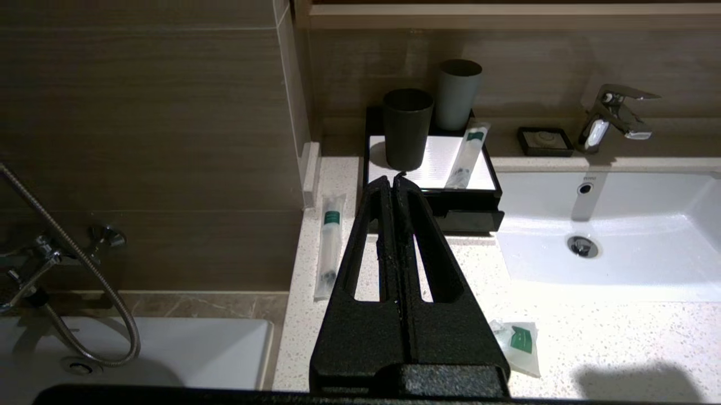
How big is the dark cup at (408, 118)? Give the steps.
True size ~ 12.6 cm
Opposite edges: (408, 88), (408, 170)
Size in pixels = 170 - 88 = 82 px
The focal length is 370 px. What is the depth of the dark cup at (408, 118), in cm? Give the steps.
Depth = focal length * true size / size in pixels = 370 * 12.6 / 82 = 56.9 cm
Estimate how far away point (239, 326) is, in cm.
72.2
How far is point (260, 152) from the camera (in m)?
0.542
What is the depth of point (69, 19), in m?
0.416
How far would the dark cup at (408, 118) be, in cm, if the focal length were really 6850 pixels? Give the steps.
Depth = focal length * true size / size in pixels = 6850 * 12.6 / 82 = 1052.6 cm
